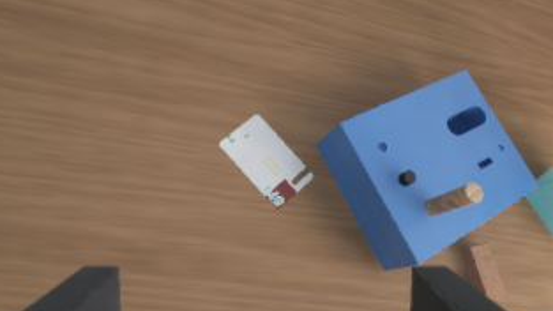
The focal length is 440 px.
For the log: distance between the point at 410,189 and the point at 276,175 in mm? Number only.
126
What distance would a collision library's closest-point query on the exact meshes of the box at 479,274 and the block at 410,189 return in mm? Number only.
22
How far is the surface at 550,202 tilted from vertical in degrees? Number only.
0
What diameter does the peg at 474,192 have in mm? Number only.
16
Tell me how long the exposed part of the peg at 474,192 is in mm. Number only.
55
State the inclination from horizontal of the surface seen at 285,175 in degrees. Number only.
0
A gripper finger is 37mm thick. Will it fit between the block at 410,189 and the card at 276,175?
No
